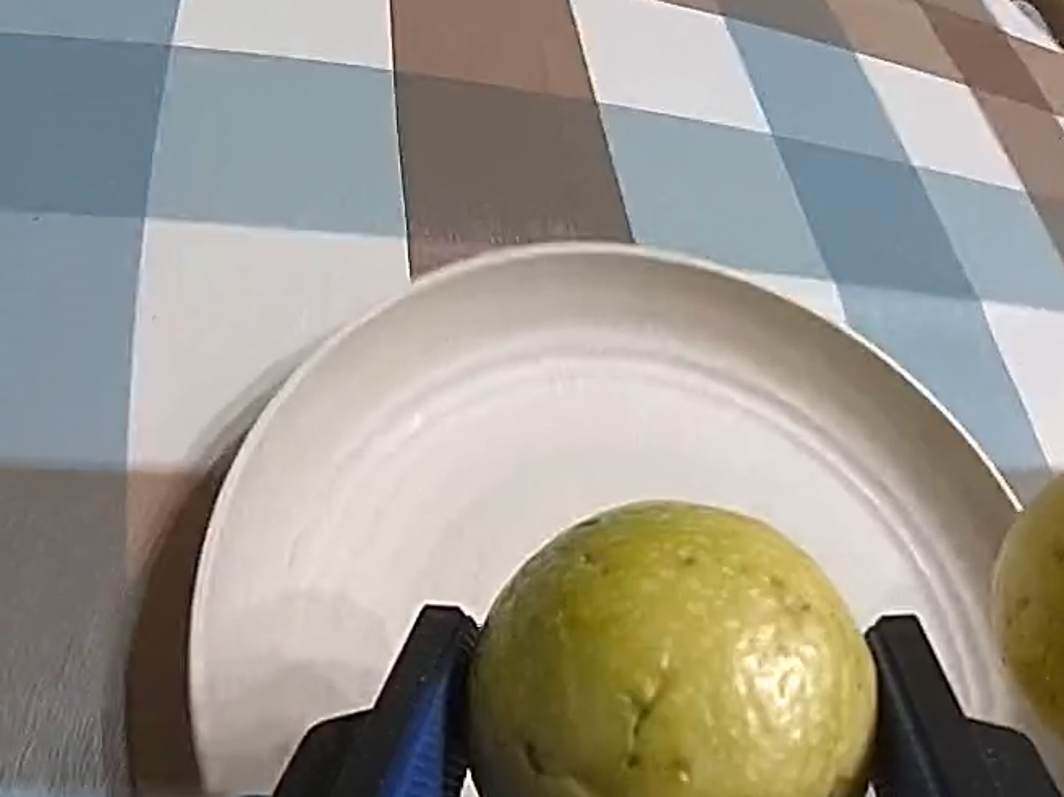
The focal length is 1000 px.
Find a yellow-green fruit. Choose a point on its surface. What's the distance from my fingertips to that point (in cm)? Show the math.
Where the fingertips would meet: at (668, 642), depth ≈ 13.1 cm
Yellow-green fruit: at (674, 689), depth ≈ 10.0 cm
Ahead = object depth − fingertip depth = 10.0 − 13.1 = -3.1 cm
Right of the fingertips ≈ 0.1 cm
Down from the fingertips ≈ -0.3 cm
Distance = √(ahead² + right² + down²) = √((-3.1)² + 0.1² + (-0.3)²) = 3.1 cm
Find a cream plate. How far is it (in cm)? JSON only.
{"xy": [530, 389], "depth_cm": 25.1}
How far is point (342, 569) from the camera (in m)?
0.21
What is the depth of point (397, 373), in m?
0.23
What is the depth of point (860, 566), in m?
0.27
